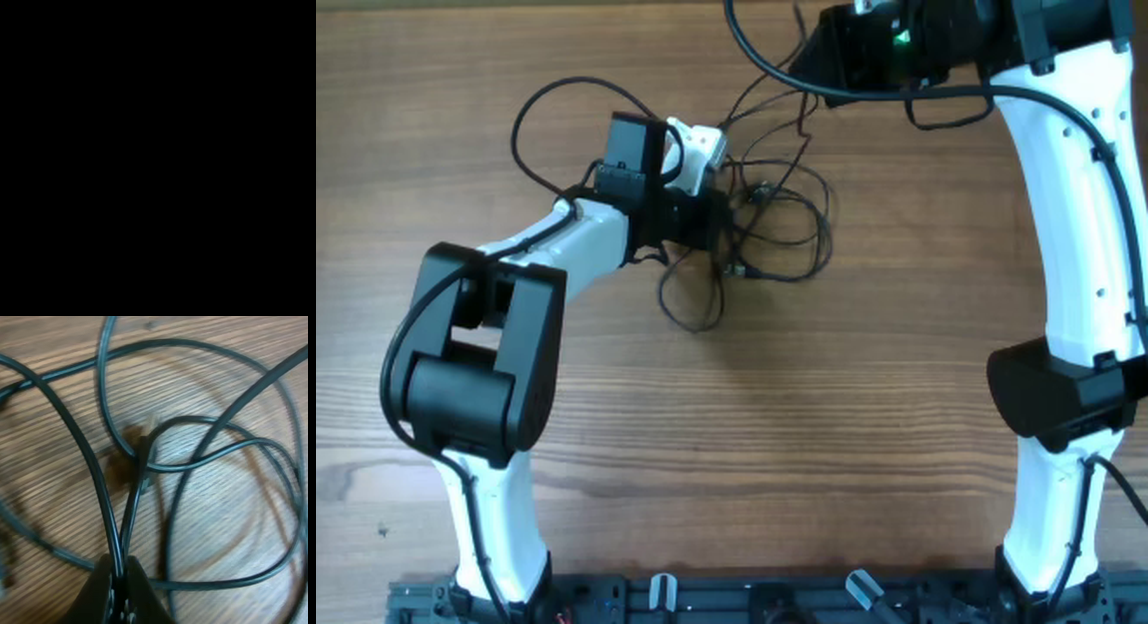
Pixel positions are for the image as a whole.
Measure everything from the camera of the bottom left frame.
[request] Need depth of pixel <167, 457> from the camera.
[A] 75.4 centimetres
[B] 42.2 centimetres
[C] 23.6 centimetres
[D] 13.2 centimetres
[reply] [D]
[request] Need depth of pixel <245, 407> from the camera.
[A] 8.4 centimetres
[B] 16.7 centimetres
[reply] [B]
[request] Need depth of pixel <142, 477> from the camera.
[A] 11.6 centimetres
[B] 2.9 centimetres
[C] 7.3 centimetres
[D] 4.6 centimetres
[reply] [A]
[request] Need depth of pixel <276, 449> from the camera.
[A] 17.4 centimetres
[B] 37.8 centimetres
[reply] [A]
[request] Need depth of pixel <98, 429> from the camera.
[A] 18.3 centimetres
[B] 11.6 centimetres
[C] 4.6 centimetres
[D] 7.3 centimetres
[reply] [B]
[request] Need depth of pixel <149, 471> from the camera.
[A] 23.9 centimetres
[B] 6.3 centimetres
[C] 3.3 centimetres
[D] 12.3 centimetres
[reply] [D]
